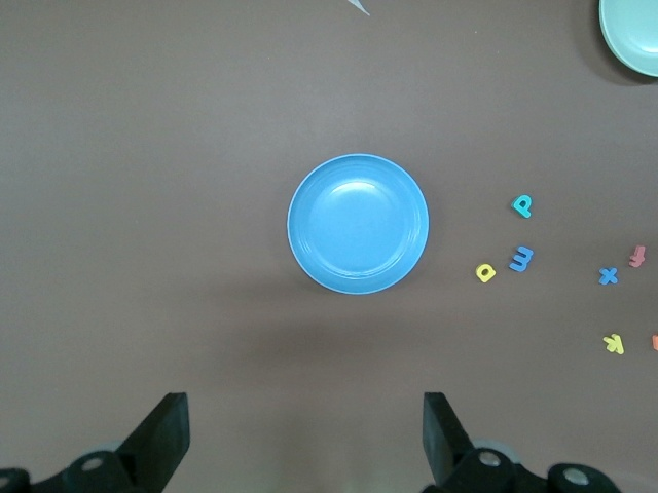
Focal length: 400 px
Q: distance from camera to the point at (209, 249), in meters?
A: 0.58 meters.
Q: Distance from camera to the point at (283, 278): does it exceed 0.4 meters? Write 1 for yes and 0 for no.
A: 1
Q: Report the point-to-point distance between the point at (89, 361) and the point at (546, 415). Answer in meters.
A: 0.73 meters.
Q: How far does the point at (542, 303) sit from the point at (437, 346), in meters?
A: 0.17 meters.
Q: What depth does the camera see the point at (48, 416) at, in meters?
A: 0.62 meters.
Q: the depth at the point at (546, 415), in meters?
A: 0.64 meters.
Q: The point at (89, 361) is how far from the camera, in meters?
A: 0.60 meters.
Q: How far into the scene is the point at (437, 346), counting from the camera, in meters?
A: 0.62 meters.
